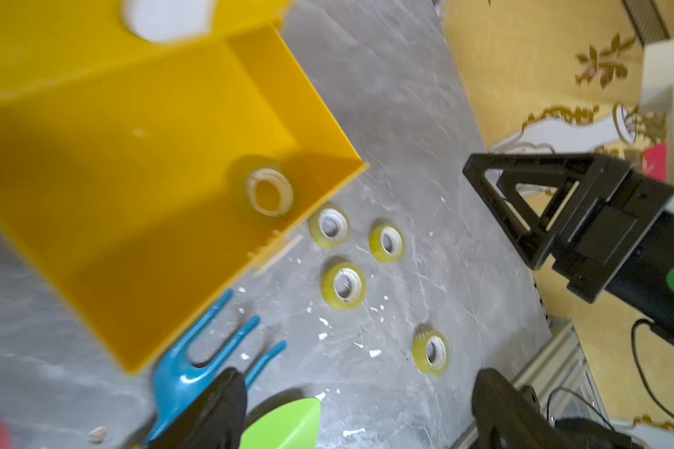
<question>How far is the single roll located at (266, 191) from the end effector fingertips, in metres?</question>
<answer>roughly 0.178 m</answer>
